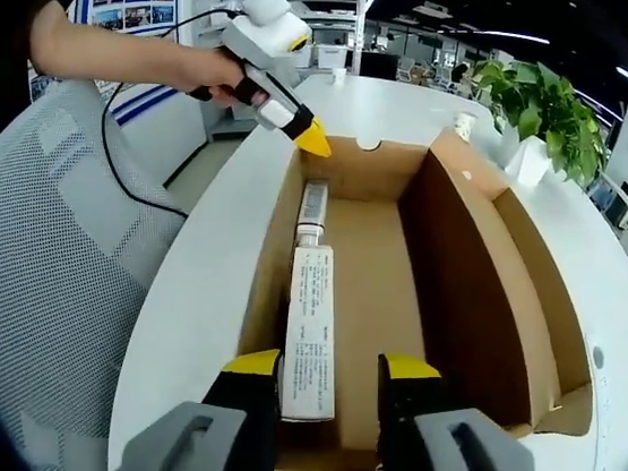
I'm curious how wide the carton at (309, 330) is. Report lengths in mm.
=> Around 26 mm, I'd say.
Estimate the true distance between the tube at (314, 206) and the carton at (309, 330). Report lengths in mm.
=> My estimate is 154 mm.
Is it the carton at (309, 330) or the tube at (314, 206) that's farther from the camera?
=> The tube is further away.
